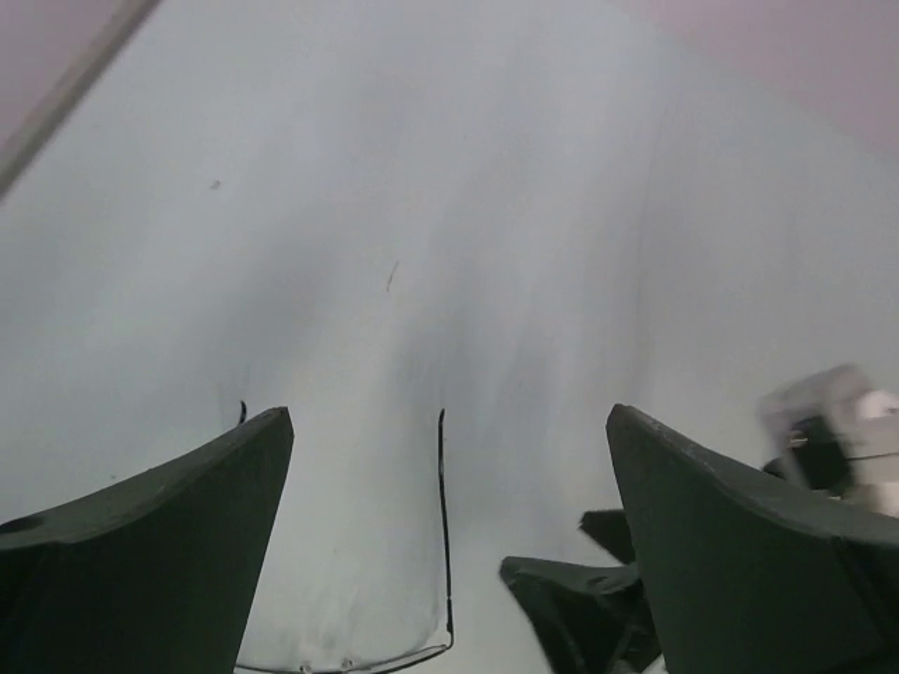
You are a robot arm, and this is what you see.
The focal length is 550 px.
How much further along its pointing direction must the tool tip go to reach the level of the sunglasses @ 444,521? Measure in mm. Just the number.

55

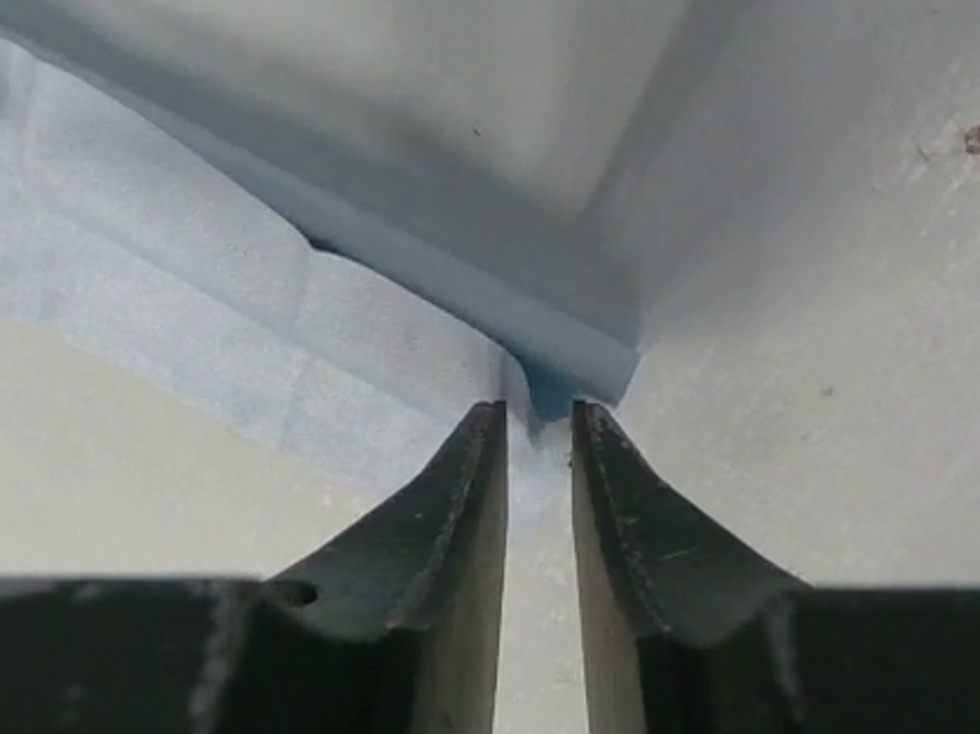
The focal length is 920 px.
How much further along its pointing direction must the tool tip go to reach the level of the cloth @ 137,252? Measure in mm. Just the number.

34

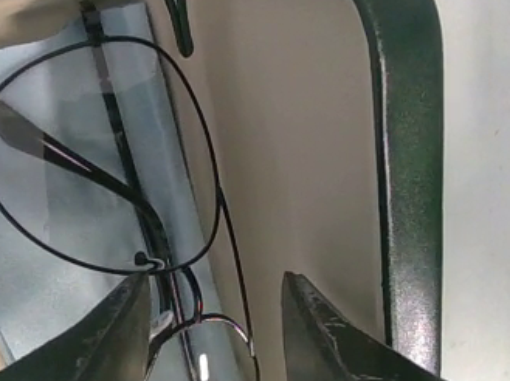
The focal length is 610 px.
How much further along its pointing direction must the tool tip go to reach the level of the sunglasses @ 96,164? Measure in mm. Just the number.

24

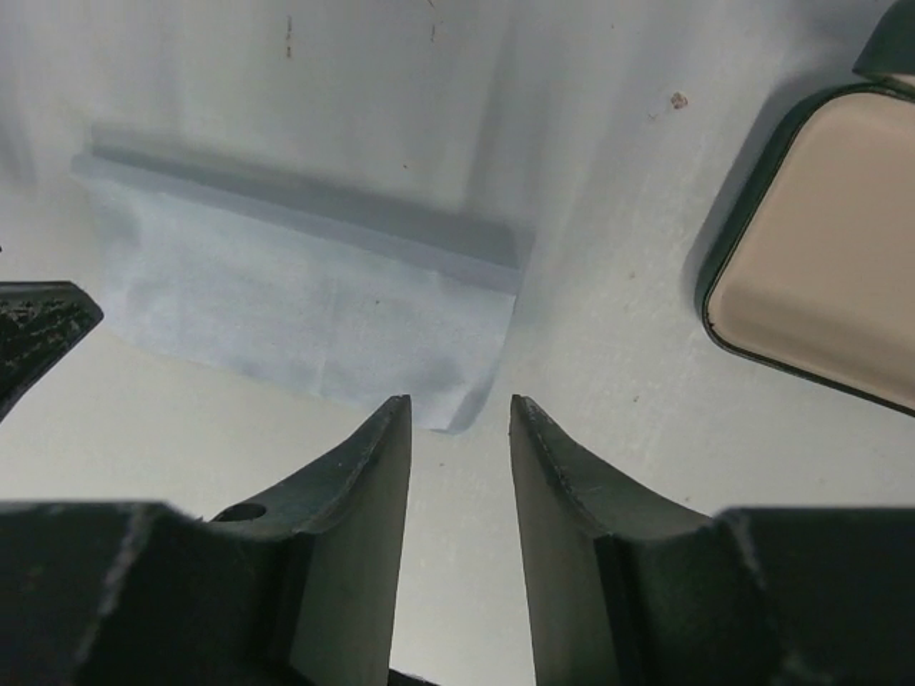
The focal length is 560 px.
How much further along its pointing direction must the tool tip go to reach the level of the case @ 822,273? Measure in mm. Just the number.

30

